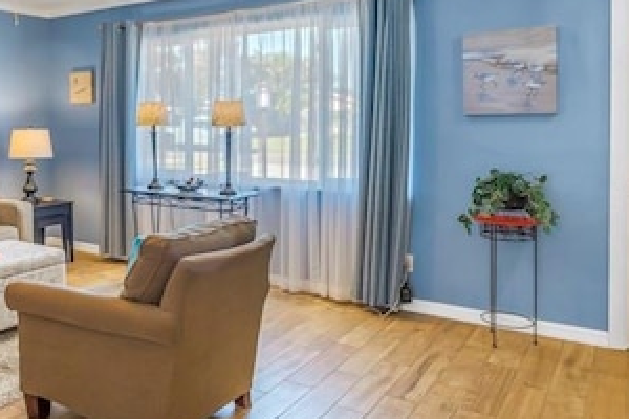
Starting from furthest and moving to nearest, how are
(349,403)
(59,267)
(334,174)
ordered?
(334,174) → (59,267) → (349,403)

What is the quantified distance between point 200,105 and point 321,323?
215 centimetres

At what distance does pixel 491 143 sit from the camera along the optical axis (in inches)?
160

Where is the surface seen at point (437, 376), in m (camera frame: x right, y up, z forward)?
(0.61, -0.85, 3.37)

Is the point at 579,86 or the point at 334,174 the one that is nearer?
the point at 579,86

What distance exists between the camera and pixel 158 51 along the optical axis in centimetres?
519

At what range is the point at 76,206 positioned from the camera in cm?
592

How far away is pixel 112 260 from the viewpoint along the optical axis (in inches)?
219

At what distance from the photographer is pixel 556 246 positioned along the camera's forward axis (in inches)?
156

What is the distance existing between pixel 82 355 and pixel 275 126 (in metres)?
2.71

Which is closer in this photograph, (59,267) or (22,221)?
(59,267)

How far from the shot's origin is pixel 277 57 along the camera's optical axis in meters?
4.65

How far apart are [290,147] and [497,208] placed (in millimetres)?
1607

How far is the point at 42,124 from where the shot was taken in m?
5.97

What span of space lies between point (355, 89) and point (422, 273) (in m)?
1.37

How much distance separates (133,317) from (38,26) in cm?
474

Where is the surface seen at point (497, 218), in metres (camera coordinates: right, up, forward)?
(1.06, -0.04, 3.79)

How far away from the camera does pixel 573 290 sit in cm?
394

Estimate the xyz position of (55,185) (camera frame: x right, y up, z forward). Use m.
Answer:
(-2.73, 0.26, 6.05)

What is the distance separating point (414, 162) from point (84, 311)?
2.61 metres

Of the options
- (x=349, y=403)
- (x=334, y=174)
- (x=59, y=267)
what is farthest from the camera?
(x=334, y=174)

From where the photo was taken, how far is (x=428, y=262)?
14.2 ft

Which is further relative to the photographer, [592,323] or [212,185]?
[212,185]
